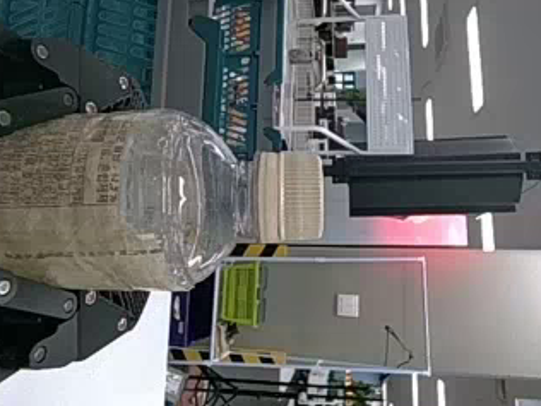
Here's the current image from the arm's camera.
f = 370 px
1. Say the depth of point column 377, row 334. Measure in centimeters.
212.5 cm.
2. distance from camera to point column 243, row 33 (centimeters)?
65.3 cm.
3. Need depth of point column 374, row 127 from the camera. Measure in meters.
1.606 m.
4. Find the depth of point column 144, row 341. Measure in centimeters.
67.2 cm.
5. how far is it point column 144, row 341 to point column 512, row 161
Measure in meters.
1.461 m.
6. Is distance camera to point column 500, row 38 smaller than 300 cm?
No.
